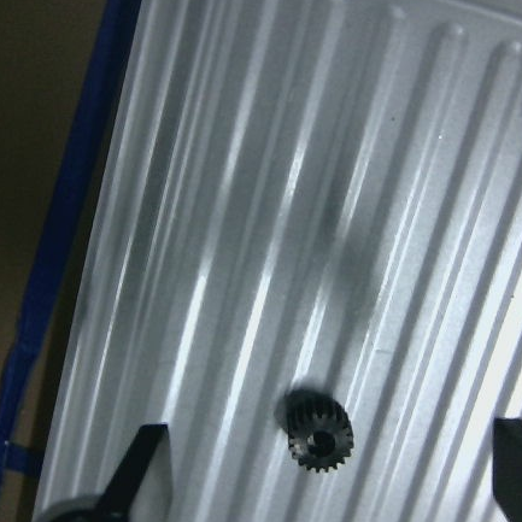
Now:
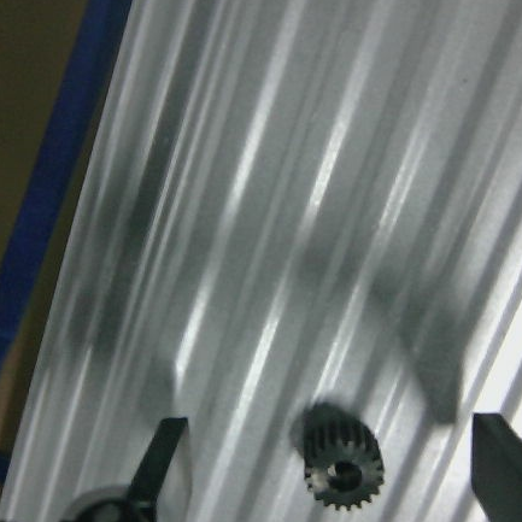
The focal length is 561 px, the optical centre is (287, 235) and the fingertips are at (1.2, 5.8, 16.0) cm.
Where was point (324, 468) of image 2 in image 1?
[305, 438]
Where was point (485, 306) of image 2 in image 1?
[425, 297]
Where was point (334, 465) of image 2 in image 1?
[313, 435]
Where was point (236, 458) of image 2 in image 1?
[232, 438]
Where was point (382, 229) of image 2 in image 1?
[337, 239]
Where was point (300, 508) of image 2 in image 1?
[287, 474]
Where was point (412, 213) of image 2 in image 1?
[360, 226]
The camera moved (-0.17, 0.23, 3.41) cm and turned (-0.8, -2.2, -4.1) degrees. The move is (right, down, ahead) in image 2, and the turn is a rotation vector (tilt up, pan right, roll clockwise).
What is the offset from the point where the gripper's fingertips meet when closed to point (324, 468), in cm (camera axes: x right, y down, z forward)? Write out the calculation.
Same point in image 1: (305, 438)
Lens distortion: small
Without the rotation = (305, 438) rotated by (0.8, 2.2, 4.1) degrees = (312, 431)
Disparity in y = 431 - 468 = -37 px
Pixels from centre = 431 - 235 = 196 px
Depth = (focal length * move down - pixels from centre * move ahead) / disparity = (561 * 0.23 - 196 * 3.41) / (-37) = (129.03 - 668.36) / (-37) = -539.33 / (-37) = 14.6 cm
Right of the camera = (x - centre x) * depth / focal length = (324 - 287) * 14.6 / 561 = 1.0 cm
Down from the camera = (y - centre y) * depth / focal length = (468 - 235) * 14.6 / 561 = 6.1 cm
From the fingertips = (right, down, depth) - fingertips = (1.0, 6.1, 14.6) - (1.2, 5.8, 16.0) = (-0.2, 0.3, -1.4) cm
Between the fingers? yes
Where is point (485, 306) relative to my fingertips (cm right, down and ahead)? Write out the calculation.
Same point in image 1: (425, 297)
Lens distortion: small
Without the rotation = (425, 297) rotated by (0.8, 2.2, 4.1) degrees = (443, 300)
Disparity in x = 443 - 485 = -42 px
Pixels from centre = 443 - 287 = 156 px
Depth = (focal length * move right - pixels from centre * move ahead) / disparity = (561 * (-0.17) - 156 * 3.41) / (-42) = (-95.37 - 531.96) / (-42) = -627.33 / (-42) = 14.9 cm
Right of the camera = (x - centre x) * depth / focal length = (485 - 287) * 14.9 / 561 = 5.3 cm
Down from the camera = (y - centre y) * depth / focal length = (306 - 235) * 14.9 / 561 = 1.9 cm
From the fingertips = (right, down, depth) - fingertips = (5.3, 1.9, 14.9) - (1.2, 5.8, 16.0) = (4.1, -3.9, -1.1) cm
Between the fingers? no
